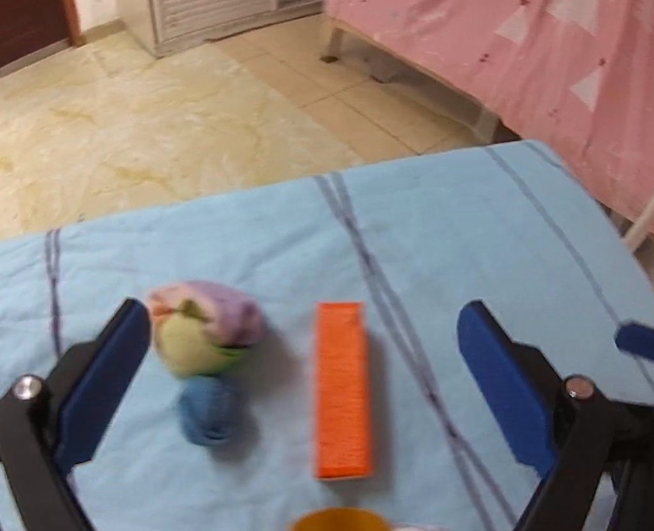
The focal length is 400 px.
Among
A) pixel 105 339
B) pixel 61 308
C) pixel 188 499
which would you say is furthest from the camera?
pixel 61 308

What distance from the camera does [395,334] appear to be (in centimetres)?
22.8

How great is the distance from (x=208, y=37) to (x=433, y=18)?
1.231 metres

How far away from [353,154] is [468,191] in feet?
3.866

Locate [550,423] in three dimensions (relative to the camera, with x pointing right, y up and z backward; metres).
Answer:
(0.045, -0.034, -0.068)

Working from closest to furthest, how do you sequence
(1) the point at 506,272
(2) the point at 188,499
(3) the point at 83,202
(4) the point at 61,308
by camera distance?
(2) the point at 188,499 → (4) the point at 61,308 → (1) the point at 506,272 → (3) the point at 83,202

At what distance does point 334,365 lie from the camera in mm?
189

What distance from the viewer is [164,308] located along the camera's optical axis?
0.622 feet

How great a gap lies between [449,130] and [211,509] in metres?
1.674

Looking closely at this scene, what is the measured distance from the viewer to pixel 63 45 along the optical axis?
67.95 inches

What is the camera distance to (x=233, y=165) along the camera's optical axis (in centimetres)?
133.3

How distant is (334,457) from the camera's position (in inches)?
6.45

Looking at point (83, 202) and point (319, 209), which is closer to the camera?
point (319, 209)

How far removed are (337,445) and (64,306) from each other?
0.176m

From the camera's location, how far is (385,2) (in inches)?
53.03

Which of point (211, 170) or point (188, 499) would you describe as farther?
point (211, 170)

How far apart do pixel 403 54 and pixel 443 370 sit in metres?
1.542

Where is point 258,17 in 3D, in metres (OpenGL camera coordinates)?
(-0.385, 1.408, -1.918)

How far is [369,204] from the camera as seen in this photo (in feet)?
0.917

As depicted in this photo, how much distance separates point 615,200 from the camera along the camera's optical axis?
108.9 centimetres

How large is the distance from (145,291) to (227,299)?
7.1 centimetres

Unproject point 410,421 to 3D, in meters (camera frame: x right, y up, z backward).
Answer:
(0.045, -0.085, -0.199)
